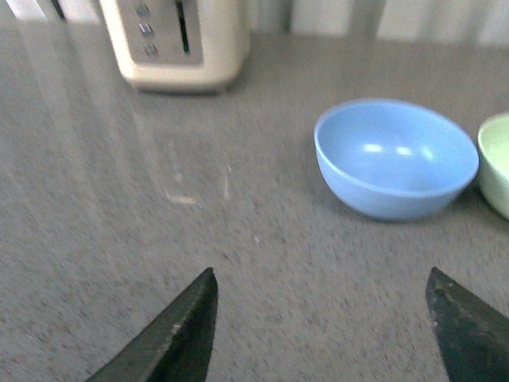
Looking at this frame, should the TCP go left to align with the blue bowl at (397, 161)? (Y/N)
N
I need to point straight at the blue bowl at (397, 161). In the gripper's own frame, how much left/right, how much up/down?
right: 103 mm, down: 71 mm
